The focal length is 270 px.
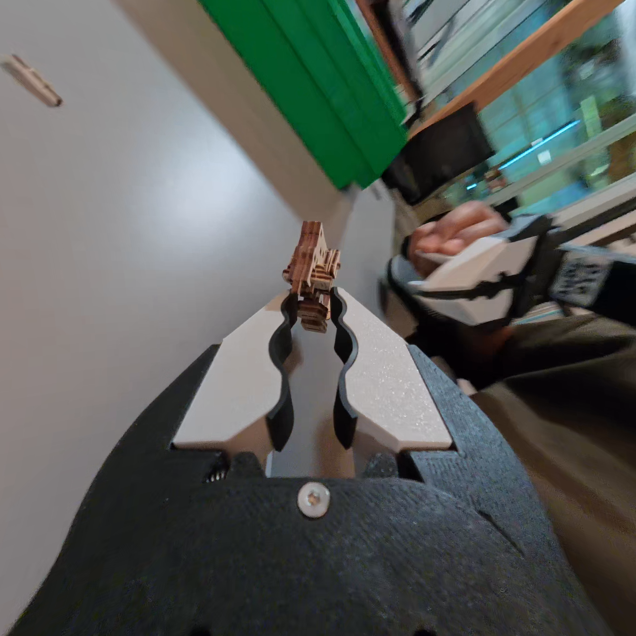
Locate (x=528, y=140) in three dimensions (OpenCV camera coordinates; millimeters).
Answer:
(3649, -3069, 4625)

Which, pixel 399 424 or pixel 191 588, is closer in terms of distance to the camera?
pixel 191 588

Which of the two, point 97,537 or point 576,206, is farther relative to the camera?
point 576,206

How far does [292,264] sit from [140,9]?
0.257 metres

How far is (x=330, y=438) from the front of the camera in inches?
7.40

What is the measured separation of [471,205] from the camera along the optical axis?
0.219 meters

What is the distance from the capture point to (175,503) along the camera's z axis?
0.163ft

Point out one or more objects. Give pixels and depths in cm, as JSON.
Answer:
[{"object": "green bin", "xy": [309, 86], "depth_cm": 29.2}, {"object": "small rod", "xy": [32, 80], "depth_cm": 12.7}, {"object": "grey table", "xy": [120, 206], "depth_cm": 13.8}, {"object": "small brown wooden model", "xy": [309, 261], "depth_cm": 12.1}]

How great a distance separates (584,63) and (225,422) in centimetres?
620.8

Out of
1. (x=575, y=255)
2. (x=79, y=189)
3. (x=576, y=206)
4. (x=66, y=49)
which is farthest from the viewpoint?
(x=576, y=206)

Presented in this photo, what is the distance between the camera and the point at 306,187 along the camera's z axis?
0.299m

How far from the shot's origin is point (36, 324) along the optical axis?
3.89 inches

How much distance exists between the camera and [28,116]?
12.1cm

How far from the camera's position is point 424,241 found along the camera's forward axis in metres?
0.210

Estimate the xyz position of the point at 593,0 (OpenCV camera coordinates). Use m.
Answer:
(1.695, -1.949, 1.640)

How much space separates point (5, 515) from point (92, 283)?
83mm

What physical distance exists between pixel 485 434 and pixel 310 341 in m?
0.153

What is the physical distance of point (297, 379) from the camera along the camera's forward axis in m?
0.186
